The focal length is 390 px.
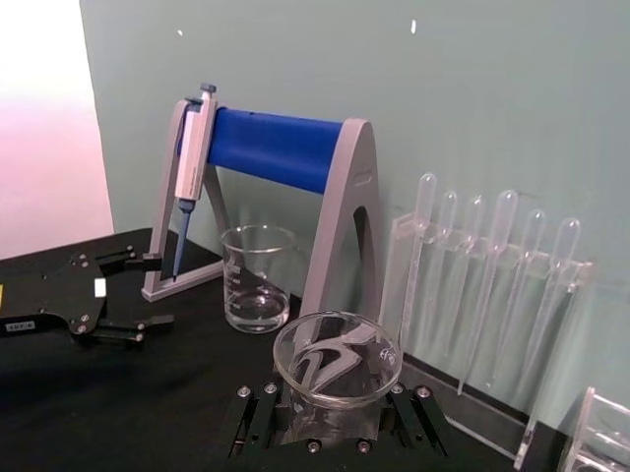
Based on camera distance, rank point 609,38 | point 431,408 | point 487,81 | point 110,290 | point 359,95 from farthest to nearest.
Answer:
point 110,290 > point 359,95 > point 487,81 > point 609,38 > point 431,408

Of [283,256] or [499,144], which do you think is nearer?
[499,144]

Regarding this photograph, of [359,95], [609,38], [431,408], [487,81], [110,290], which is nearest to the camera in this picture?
[431,408]

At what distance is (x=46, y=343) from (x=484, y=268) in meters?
0.496

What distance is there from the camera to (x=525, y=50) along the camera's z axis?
0.318 meters

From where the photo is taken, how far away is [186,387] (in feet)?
1.309

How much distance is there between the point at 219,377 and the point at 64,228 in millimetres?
755

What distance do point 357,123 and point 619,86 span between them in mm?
196

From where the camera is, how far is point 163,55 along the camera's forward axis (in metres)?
0.684

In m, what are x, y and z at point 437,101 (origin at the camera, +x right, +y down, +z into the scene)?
(0.123, -0.132, 0.379)

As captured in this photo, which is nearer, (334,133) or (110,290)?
(334,133)

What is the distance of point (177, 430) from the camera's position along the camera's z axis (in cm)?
35.0

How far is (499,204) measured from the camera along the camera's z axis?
302 mm

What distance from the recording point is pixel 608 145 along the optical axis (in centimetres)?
29.6

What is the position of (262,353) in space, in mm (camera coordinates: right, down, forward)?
(-59, 139, 458)

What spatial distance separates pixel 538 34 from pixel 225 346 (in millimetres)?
441

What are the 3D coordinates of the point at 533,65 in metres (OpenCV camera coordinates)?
(0.182, -0.141, 0.317)

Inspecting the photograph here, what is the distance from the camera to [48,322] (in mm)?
300

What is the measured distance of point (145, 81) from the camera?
0.745 m

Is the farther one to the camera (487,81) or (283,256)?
(283,256)

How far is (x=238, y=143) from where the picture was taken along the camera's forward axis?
0.441 m

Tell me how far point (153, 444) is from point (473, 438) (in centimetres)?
29.0
